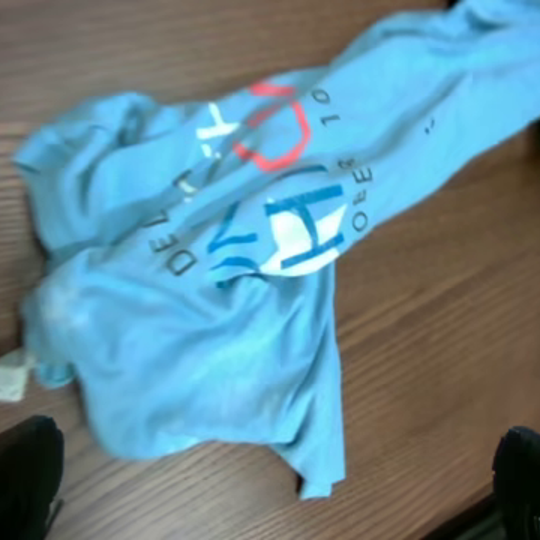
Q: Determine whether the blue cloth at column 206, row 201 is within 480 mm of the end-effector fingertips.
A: yes
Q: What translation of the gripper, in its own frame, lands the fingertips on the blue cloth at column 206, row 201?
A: 46 mm to the left / 21 mm down / 216 mm forward
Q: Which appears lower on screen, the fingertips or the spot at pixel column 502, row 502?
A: the spot at pixel column 502, row 502
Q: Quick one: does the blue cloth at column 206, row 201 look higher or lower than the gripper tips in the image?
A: higher
